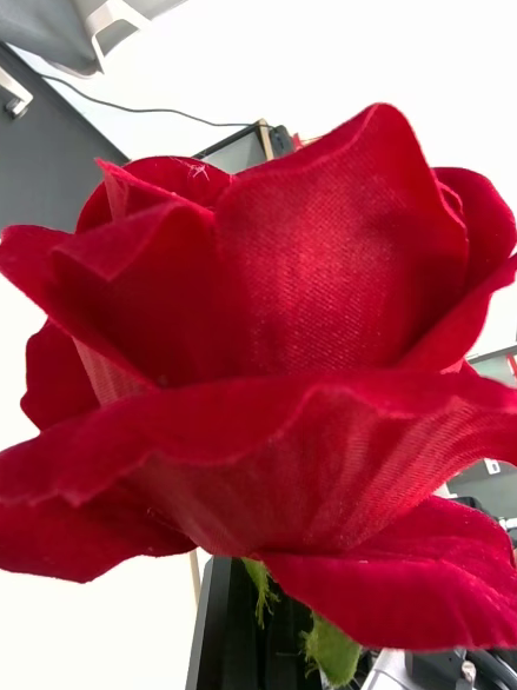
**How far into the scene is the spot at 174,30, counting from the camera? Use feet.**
Estimated at 5.7 feet.

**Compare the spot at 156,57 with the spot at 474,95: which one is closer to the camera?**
That's the spot at 156,57.

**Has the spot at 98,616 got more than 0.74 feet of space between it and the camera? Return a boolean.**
true

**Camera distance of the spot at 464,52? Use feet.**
It's 6.5 feet away.

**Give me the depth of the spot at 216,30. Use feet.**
About 5.8 feet.

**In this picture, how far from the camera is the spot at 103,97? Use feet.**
Close to 6.5 feet.

